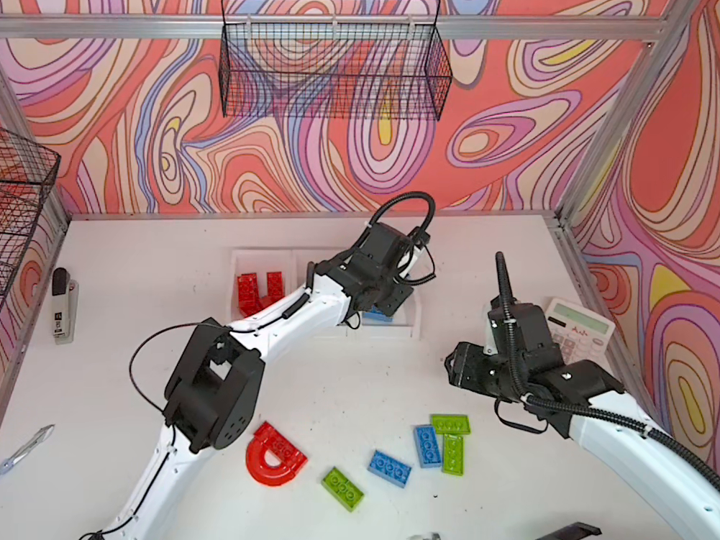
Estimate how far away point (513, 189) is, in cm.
124.4
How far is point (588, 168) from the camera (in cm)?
117.2
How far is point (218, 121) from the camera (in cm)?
110.3
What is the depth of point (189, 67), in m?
1.010
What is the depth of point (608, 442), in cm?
52.8
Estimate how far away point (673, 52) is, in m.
0.947
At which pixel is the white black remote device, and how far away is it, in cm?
(65, 290), 104.2 cm
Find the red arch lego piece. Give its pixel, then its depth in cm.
(271, 460), 86.5 cm
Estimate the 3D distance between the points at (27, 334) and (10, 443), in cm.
24.7
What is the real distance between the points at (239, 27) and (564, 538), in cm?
90.7
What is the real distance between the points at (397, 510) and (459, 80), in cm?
79.8
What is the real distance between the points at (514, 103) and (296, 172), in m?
0.476
